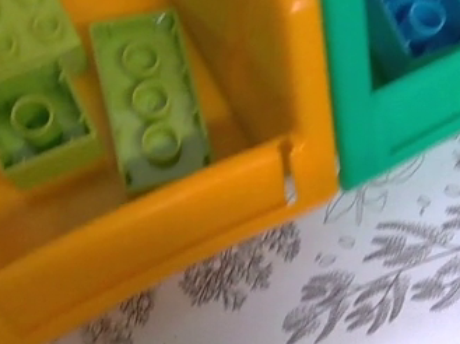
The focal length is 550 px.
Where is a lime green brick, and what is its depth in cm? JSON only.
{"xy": [161, 140], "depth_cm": 18.9}
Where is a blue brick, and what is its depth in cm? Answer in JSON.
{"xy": [418, 10], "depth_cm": 19.7}
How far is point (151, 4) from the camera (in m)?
0.210
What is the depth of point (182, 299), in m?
0.189
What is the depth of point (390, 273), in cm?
19.8
